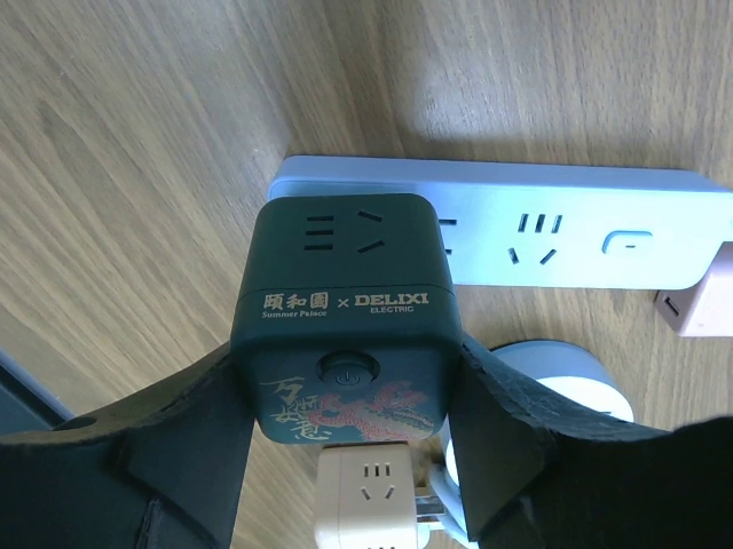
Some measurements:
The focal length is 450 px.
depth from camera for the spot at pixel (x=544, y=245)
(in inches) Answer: 6.8 inches
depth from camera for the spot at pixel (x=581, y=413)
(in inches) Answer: 3.1 inches
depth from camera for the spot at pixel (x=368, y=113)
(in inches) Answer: 6.7 inches
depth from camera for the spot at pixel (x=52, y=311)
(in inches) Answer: 8.8 inches
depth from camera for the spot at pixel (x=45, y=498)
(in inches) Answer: 2.1 inches
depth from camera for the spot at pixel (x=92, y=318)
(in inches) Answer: 8.9 inches
